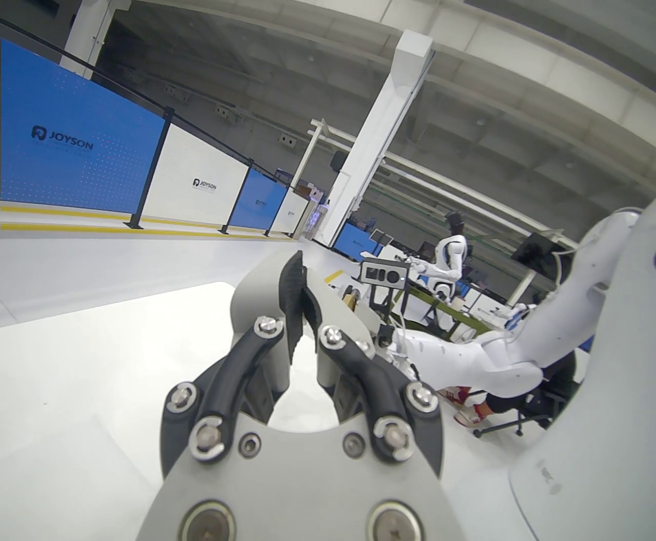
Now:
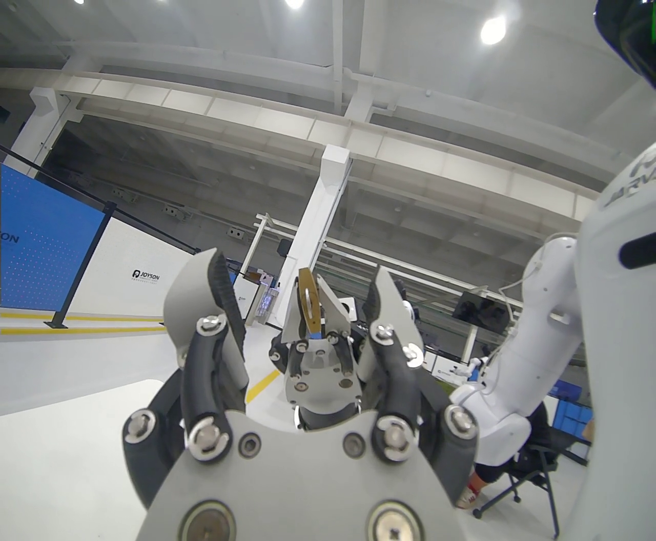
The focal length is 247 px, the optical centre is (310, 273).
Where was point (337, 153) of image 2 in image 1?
[416, 43]
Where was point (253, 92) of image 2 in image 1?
out of view
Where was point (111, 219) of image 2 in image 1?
[171, 125]
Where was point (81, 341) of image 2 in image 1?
[155, 241]
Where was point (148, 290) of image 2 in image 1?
[207, 199]
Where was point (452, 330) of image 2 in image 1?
[507, 271]
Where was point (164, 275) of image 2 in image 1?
[221, 185]
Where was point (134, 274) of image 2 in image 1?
[194, 183]
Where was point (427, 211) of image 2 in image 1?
[516, 129]
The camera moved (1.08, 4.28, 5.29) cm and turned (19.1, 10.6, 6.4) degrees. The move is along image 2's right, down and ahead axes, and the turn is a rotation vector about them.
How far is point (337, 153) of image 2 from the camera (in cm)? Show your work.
Match in image 1: (416, 43)
Lens distortion: too large to triangulate
Depth ~ 683.0 cm
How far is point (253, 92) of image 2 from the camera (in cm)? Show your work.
Match in image 1: out of view, so can't triangulate
Depth ~ 804.3 cm
